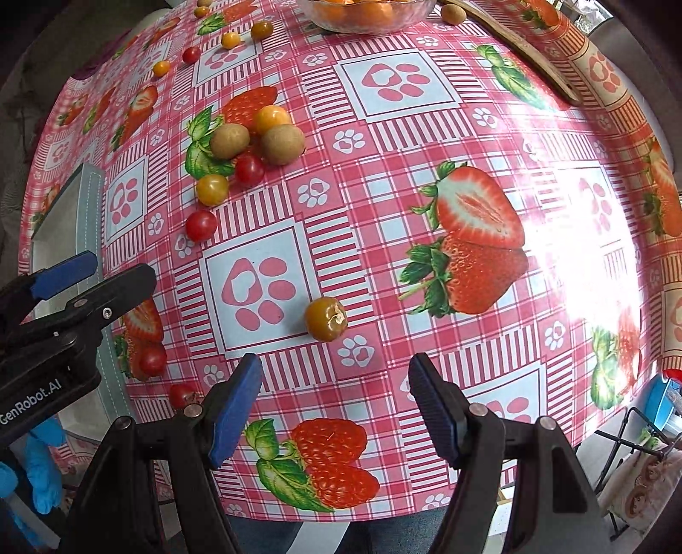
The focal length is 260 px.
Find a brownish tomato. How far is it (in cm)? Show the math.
Pixel: (325, 314)
Opposite edges: (317, 298), (333, 339)
Apparent size = √((333 − 317)² + (339 − 298)²) = 44 px
Physical size ≈ 2.2 cm
Distance from the camera = focal length × physical size / apparent size = 260 × 2.2 / 44 = 13.0 cm
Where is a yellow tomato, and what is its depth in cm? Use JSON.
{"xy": [212, 189], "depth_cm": 14.2}
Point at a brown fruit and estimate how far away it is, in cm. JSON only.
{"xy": [282, 143], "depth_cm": 12.8}
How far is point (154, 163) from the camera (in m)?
0.171
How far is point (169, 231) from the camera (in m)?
0.165
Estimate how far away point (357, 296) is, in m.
0.142
